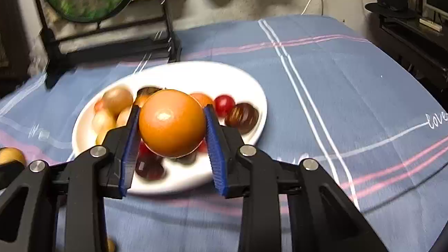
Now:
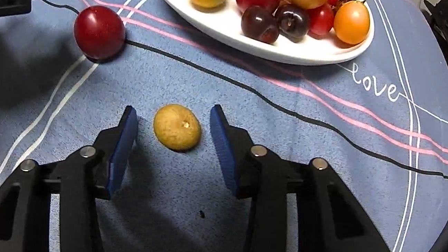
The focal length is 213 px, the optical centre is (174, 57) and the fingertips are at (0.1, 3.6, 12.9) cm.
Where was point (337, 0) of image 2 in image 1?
[230, 107]
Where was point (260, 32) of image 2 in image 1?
[144, 175]
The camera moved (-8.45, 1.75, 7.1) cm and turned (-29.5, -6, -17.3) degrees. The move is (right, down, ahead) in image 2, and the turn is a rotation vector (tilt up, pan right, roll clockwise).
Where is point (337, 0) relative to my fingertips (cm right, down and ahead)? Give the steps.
Match in image 1: (230, 107)
Lens distortion: too large to triangulate
Depth by eye ≈ 17.7 cm
Right of the camera ≈ 18.1 cm
Down from the camera ≈ -6.3 cm
Offset = (right, down, depth) - fingertips = (18.1, -6.3, 17.7) - (0.1, 3.6, 12.9) = (18.0, -9.9, 4.8) cm
Between the fingers? no
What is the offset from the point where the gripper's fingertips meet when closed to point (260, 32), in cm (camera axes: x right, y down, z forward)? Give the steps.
Match in image 1: (144, 175)
Lens distortion: too large to triangulate
Depth by eye ≈ 13.8 cm
Right of the camera ≈ 6.0 cm
Down from the camera ≈ -1.7 cm
Offset = (right, down, depth) - fingertips = (6.0, -1.7, 13.8) - (0.1, 3.6, 12.9) = (5.9, -5.3, 0.9) cm
Between the fingers? no
